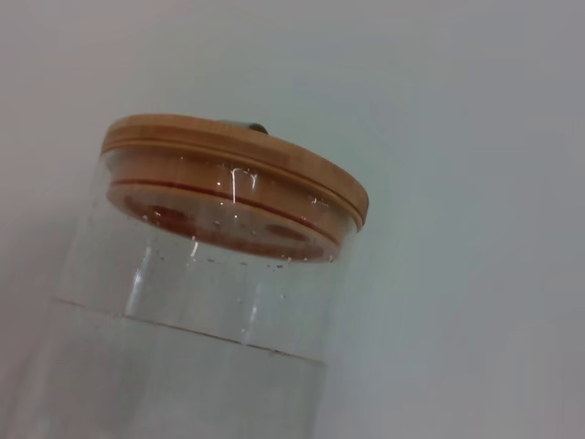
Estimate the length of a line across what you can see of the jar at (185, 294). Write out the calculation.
Actual span ≈ 18.4 cm
Edges: (65, 264), (326, 329)
Apparent span = √((326 − 65)² + (329 − 264)²) = 269 px
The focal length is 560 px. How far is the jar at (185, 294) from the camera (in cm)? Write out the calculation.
Depth = focal length × actual span / apparent span = 560 × 18.4 / 269 = 38.3 cm
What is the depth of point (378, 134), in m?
0.430
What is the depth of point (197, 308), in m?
0.350
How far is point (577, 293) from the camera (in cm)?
44.0
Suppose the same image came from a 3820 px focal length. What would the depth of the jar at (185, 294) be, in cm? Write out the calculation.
Depth = focal length × actual span / apparent span = 3820 × 18.4 / 269 = 261.3 cm
